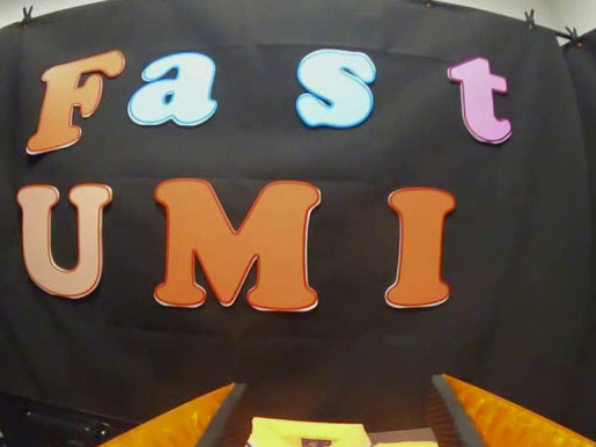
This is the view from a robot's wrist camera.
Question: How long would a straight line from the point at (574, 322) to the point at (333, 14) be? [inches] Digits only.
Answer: 48.2

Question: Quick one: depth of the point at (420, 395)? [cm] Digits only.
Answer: 79.1

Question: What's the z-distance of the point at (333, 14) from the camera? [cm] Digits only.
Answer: 90.2

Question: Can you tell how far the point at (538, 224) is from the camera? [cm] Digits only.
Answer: 83.4

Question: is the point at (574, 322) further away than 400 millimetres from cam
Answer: yep

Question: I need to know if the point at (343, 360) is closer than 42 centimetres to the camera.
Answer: nope

